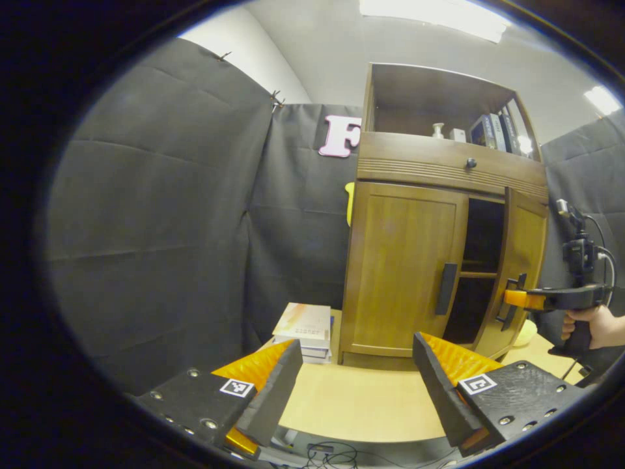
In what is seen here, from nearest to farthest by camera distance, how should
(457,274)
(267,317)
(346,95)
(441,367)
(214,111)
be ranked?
1. (441,367)
2. (457,274)
3. (214,111)
4. (267,317)
5. (346,95)

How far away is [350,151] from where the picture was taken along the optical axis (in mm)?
1196

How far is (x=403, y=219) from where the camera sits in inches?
19.84

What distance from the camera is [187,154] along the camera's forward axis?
0.756 meters

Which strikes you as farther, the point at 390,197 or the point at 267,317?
the point at 267,317

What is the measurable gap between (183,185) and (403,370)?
1.226m

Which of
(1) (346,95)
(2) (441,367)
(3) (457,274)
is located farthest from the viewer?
(1) (346,95)

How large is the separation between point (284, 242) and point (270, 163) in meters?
0.556

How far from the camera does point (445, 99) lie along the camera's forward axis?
64.6 cm

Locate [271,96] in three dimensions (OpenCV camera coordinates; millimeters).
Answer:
(-381, -1168, 1217)

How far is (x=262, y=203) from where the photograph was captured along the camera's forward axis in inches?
46.90

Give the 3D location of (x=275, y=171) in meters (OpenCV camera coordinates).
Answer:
(-0.237, -0.429, 1.203)

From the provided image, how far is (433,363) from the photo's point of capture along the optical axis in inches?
3.42

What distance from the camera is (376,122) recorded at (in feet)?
2.937

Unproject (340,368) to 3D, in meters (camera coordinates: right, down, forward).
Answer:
(0.074, 0.554, 0.606)

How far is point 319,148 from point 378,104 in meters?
0.491

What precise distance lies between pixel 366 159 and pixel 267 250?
0.843 metres

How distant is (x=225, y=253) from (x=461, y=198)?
104.0 centimetres

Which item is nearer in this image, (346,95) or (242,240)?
(242,240)

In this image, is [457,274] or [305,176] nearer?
[457,274]

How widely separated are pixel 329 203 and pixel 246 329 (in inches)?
39.87

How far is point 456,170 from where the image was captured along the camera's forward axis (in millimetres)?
455

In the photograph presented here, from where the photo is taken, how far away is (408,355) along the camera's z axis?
20.22 inches
